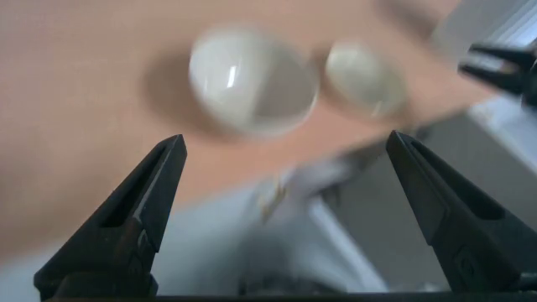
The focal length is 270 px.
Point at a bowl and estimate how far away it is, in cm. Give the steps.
Position in the image: (364, 79)
Endpoints: (329, 50), (398, 110)
Size in pixels = √((398 - 329)² + (110 - 50)²) = 91 px
Actual size ≈ 13.7 cm
Distance from the camera = focal length × actual size / size in pixels = 270 × 13.7 / 91 = 40.6 cm
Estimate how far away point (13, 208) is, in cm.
19.9
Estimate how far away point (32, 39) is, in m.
0.275
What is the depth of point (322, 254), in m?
1.083
